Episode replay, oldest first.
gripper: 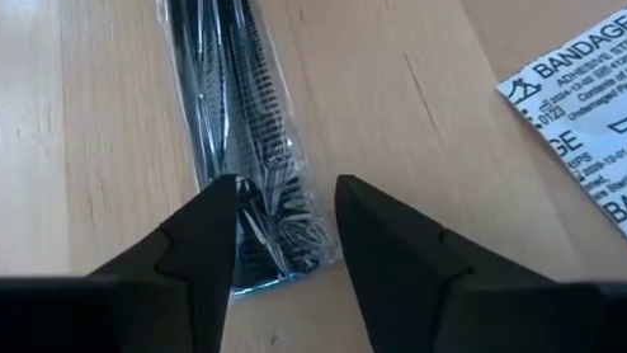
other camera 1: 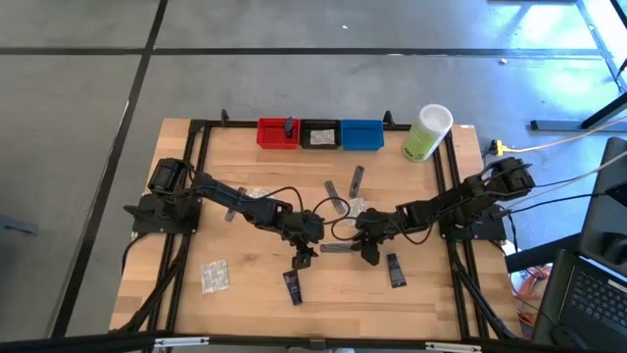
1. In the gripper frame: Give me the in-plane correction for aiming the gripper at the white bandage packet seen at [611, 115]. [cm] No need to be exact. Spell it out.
seven centimetres right, three centimetres up
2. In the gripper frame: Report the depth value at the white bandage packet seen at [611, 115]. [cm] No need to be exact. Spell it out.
nine centimetres
